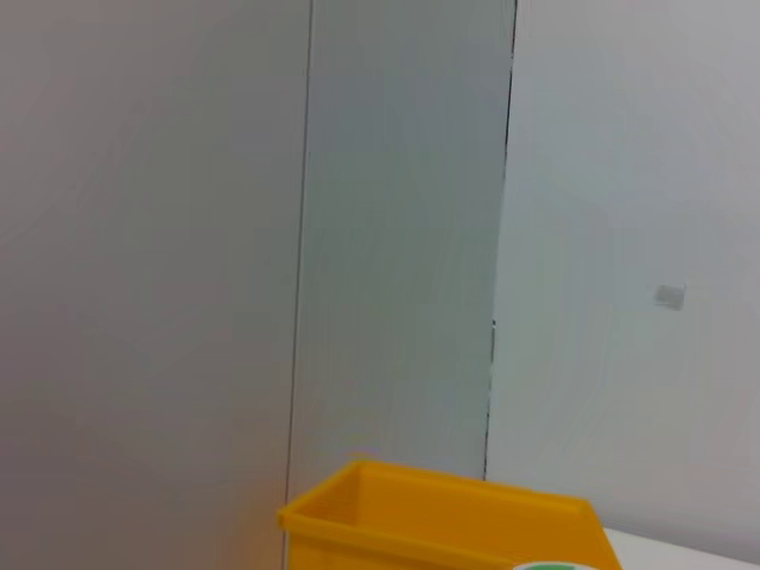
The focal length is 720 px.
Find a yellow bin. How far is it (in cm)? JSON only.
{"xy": [375, 517], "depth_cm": 58.1}
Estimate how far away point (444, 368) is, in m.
0.799
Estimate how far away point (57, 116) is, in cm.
37.2
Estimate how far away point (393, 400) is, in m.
0.704
